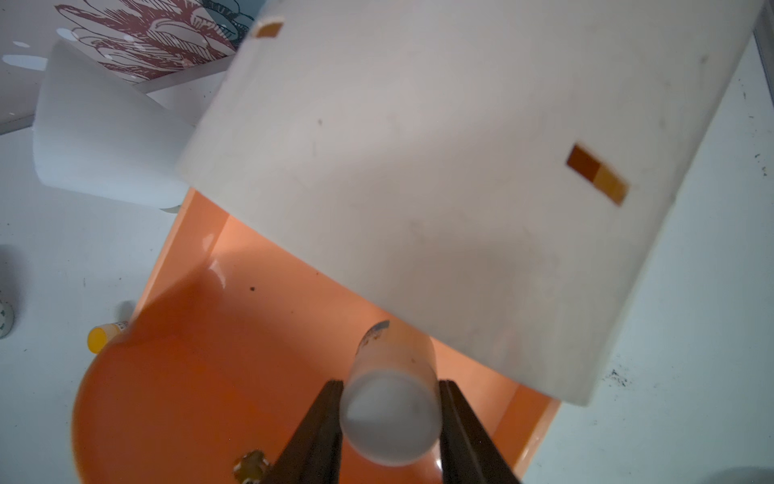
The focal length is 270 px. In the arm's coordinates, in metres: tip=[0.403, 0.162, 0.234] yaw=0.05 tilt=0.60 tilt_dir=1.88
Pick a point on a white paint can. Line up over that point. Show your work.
White paint can: pixel (389, 418)
Spot straight below the gripper: (390, 394)
Gap right in the picture ≈ 0.002 m
Gap up in the picture ≈ 0.000 m
Picture right, in the arm's axes = (cos(yaw), sin(yaw)) = (cos(0.05), sin(0.05)) = (0.999, 0.050)
Picture up, in the arm's axes = (-sin(yaw), cos(yaw)) = (-0.050, 0.999)
Move = gap right × picture right + gap up × picture up = 0.002 × (0.999, 0.050) + 0.000 × (-0.050, 0.999) = (0.002, 0.000) m
Goal = tip + move = (0.403, 0.162) + (0.002, 0.000) = (0.405, 0.162) m
Length of the move = √(0.002² + 0.000²) = 0.002 m
Lined up before the move (within 0.02 m)? 0.002 < 0.02, so yes
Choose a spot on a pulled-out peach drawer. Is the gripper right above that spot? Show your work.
Pulled-out peach drawer: pixel (201, 377)
Spot straight below the gripper: (390, 394)
Gap right in the picture ≈ -0.111 m
Gap up in the picture ≈ -0.015 m (measured parallel to the ground, though from here the point appears above the landing spot)
Picture right, in the arm's axes = (cos(yaw), sin(yaw)) = (cos(0.05), sin(0.05)) = (0.999, 0.050)
Picture up, in the arm's axes = (-sin(yaw), cos(yaw)) = (-0.050, 0.999)
Move = gap right × picture right + gap up × picture up = -0.111 × (0.999, 0.050) + (-0.015) × (-0.050, 0.999) = (-0.110, -0.021) m
Goal = tip + move = (0.403, 0.162) + (-0.110, -0.021) = (0.293, 0.141) m
Length of the move = √((-0.110)² + (-0.021)²) = 0.112 m
Lined up (within 0.02 m)? 0.112 ≥ 0.02, so no
